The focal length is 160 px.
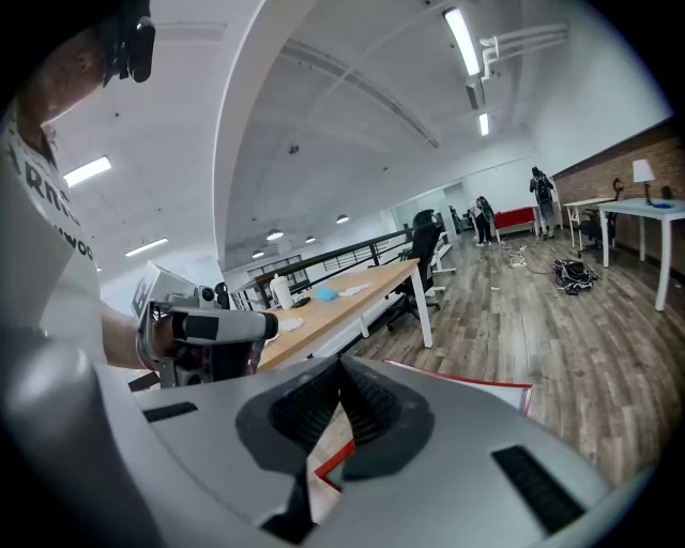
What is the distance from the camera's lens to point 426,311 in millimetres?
1176

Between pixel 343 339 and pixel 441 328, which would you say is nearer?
pixel 441 328

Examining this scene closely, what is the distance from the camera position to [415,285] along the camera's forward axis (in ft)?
3.768

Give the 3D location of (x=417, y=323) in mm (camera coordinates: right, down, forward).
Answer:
(818, 508, 1619)

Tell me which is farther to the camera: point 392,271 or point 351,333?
point 351,333

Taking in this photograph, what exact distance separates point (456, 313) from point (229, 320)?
194.2 cm

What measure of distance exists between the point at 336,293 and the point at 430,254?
1.063 meters

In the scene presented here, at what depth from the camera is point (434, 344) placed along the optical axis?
4.028ft

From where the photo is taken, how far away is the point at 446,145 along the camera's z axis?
3.739 meters

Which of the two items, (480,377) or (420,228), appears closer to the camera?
(480,377)

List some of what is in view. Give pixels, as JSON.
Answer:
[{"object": "box", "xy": [471, 384]}]

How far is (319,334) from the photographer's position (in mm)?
513

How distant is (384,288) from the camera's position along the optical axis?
0.795 m

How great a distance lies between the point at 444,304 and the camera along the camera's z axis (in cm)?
176.0

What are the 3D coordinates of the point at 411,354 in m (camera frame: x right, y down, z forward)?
(0.580, 0.652, 1.218)

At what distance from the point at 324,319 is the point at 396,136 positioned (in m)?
4.606

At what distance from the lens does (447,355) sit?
1038 mm

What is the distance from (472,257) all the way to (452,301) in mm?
2168
